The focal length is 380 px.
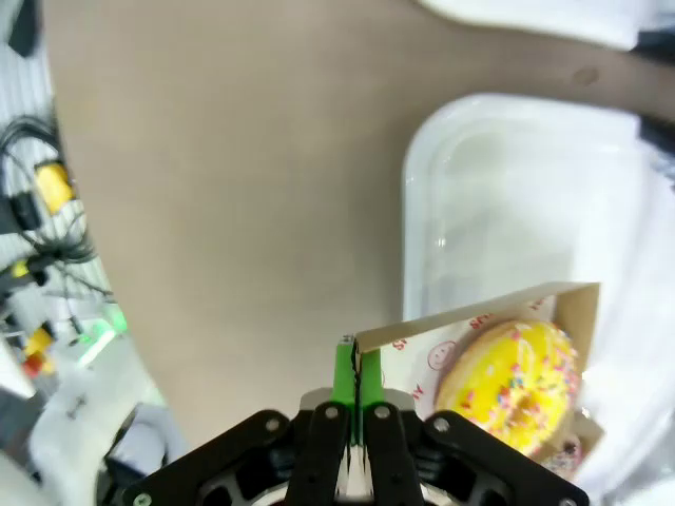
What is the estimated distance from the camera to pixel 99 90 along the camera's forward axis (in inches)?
8.15

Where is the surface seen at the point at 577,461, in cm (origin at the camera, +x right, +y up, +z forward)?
(23.1, -19.3, 28.3)

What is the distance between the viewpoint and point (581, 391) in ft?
0.91

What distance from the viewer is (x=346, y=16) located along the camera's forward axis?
0.17 meters

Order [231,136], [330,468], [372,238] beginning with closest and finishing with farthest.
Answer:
1. [330,468]
2. [231,136]
3. [372,238]

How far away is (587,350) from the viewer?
0.18 m

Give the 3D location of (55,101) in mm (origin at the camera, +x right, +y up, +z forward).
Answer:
(-214, 121, 214)

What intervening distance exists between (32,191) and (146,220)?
36.0cm

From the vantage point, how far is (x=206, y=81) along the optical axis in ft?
0.65

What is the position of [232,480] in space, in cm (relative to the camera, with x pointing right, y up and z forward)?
(-2.7, -5.5, 8.4)

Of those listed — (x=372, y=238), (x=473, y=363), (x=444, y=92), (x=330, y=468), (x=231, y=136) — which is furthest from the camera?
(x=372, y=238)

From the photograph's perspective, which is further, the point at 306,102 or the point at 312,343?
the point at 312,343

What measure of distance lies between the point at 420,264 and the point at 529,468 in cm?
14.6

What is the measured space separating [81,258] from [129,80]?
370 millimetres

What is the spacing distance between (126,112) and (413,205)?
0.20m

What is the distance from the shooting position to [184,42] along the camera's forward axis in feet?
0.61

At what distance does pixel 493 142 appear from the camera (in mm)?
181

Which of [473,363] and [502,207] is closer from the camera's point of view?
[473,363]

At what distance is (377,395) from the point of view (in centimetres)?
11.3

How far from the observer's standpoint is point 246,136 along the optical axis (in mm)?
214

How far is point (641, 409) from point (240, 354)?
407 mm

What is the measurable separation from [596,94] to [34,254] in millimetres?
693

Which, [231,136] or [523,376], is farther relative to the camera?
[231,136]
